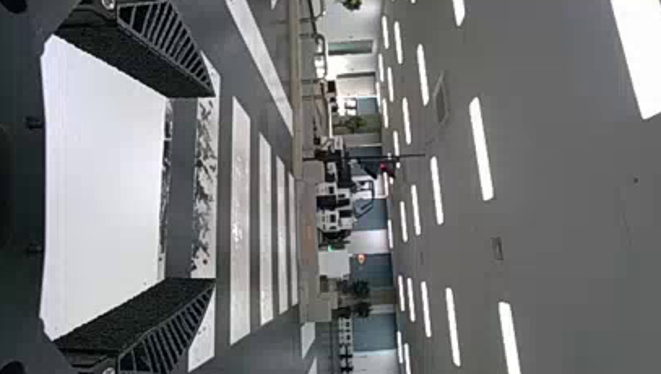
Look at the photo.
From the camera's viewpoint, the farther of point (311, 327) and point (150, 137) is point (311, 327).
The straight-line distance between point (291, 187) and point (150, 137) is five hundred seventy-one centimetres.
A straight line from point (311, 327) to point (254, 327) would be four hundred nineteen centimetres long.
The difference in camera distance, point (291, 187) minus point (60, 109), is five hundred eighty-eight centimetres.
